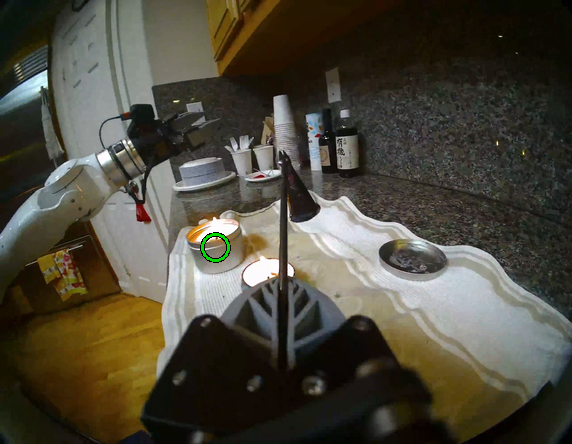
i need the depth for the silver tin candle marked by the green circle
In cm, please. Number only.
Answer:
28.9
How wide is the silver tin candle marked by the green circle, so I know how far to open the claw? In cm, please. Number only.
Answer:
7.6
